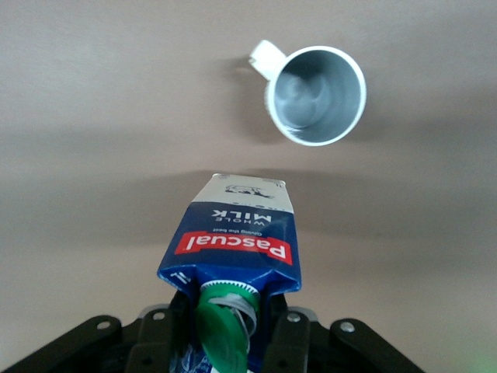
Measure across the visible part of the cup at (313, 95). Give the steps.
Real size ≈ 8.4 cm
Edge pixels: (266, 91), (365, 100)
Apparent size = √((365 - 266)² + (100 - 91)²) = 99 px
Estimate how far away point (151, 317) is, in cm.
11.6
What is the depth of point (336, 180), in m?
0.38
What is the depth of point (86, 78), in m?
0.34
